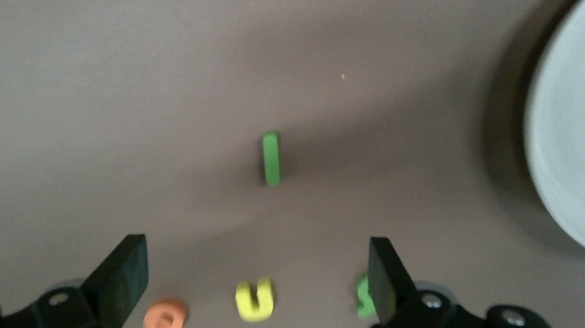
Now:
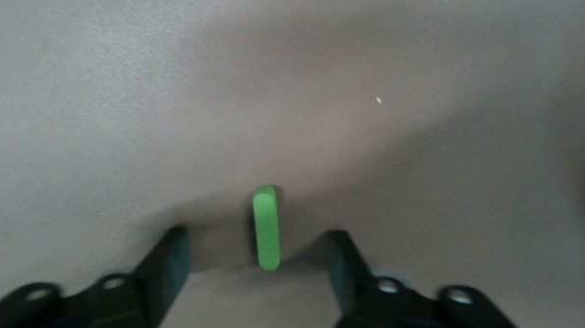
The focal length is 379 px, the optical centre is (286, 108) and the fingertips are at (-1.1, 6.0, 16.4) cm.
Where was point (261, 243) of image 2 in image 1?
[268, 168]
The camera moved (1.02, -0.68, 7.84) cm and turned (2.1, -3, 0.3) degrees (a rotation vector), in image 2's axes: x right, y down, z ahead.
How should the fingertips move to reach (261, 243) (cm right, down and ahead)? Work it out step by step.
Match in image 1: (268, 168)
Lens distortion: small
Corrected for the turn = (268, 168) rotated by (-2.1, 3, -0.3) degrees = (288, 182)
Shift in y = 182 - 243 = -61 px
Pixels from centre = 182 - 108 = 74 px
Depth = (focal length * move down - pixels from centre * move ahead) / shift = (379 * (-0.68) - 74 * 7.84) / (-61) = (-257.72 - 580.16) / (-61) = -837.88 / (-61) = 13.7 cm
Right of the camera = (x - centre x) * depth / focal length = (261 - 286) * 13.7 / 379 = -0.9 cm
Down from the camera = (y - centre y) * depth / focal length = (243 - 108) * 13.7 / 379 = 4.9 cm
From the fingertips = (right, down, depth) - fingertips = (-0.9, 4.9, 13.7) - (-1.1, 6.0, 16.4) = (0.2, -1.1, -2.7) cm
If I closed now, would that point be between the fingertips? maybe
